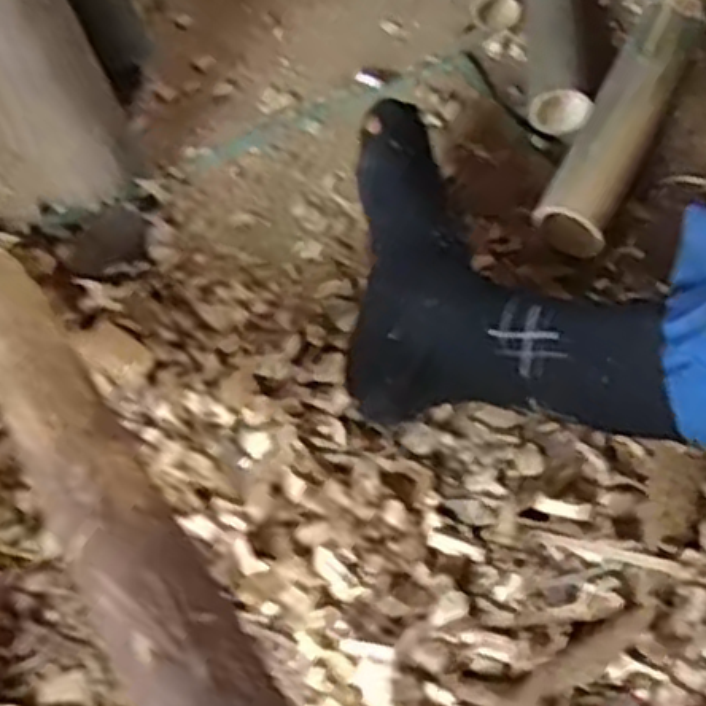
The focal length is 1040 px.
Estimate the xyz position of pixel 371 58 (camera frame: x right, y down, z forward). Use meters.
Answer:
(0.016, -0.271, 0.940)

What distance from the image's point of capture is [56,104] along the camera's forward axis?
0.80 metres

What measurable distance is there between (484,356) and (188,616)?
0.818ft

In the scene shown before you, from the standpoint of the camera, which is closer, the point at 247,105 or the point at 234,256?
the point at 234,256

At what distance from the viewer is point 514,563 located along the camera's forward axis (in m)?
0.66

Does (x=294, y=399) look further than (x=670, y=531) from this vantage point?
Yes

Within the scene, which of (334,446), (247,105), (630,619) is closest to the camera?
(630,619)

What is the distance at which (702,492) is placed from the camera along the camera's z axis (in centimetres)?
65.6

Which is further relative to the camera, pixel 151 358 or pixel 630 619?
pixel 151 358

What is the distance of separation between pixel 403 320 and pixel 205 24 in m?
0.45

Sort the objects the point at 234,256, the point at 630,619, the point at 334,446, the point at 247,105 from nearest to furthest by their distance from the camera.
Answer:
the point at 630,619 < the point at 334,446 < the point at 234,256 < the point at 247,105

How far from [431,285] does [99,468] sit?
230mm

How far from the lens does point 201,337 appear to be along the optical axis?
2.595 ft

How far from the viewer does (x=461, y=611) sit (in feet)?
2.11

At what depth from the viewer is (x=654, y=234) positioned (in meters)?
0.78

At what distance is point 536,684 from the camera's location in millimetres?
611

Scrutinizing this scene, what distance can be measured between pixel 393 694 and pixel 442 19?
1.935 feet

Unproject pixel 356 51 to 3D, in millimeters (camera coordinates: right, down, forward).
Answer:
(3, -277, 939)

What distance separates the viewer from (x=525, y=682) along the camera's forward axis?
614mm

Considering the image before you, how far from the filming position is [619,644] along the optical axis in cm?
61.7

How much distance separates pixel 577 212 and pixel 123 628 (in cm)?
41.8

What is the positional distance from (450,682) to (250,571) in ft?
0.46

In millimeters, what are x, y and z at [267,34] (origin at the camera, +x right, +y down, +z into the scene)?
(-81, -299, 966)
